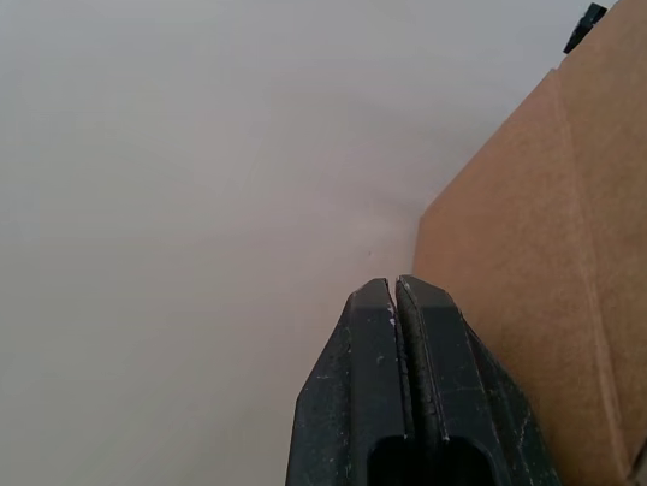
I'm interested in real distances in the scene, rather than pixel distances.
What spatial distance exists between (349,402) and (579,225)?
5.1 cm

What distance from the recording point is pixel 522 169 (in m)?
0.106

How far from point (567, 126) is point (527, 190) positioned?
16 mm

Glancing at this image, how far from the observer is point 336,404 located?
62mm

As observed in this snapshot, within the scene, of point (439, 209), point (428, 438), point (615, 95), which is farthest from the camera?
point (439, 209)

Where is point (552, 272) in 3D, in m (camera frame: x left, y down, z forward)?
(-0.040, 0.005, 0.080)

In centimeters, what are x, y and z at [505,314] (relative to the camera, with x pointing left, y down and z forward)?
(-3.4, 1.3, 8.6)

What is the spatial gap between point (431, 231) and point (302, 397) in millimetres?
93

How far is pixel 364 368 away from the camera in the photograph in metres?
0.064

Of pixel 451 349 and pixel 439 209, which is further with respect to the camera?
pixel 439 209

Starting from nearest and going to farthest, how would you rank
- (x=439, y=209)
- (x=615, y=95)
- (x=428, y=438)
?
1. (x=428, y=438)
2. (x=615, y=95)
3. (x=439, y=209)

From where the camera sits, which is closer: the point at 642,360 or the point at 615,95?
the point at 642,360

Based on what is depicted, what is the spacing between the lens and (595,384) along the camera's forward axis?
0.064 meters

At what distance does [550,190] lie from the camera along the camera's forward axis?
0.092 meters

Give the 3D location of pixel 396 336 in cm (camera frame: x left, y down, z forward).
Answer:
(-1.1, 1.4, 7.0)

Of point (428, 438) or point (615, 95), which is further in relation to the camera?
point (615, 95)

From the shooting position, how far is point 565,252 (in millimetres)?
79

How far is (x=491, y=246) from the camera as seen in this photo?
103 mm

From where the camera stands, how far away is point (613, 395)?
0.200ft

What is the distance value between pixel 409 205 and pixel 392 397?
4.32 inches

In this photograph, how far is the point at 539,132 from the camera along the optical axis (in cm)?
10.6

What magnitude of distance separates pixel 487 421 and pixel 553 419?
0.017 meters

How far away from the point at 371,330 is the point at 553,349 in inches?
1.17
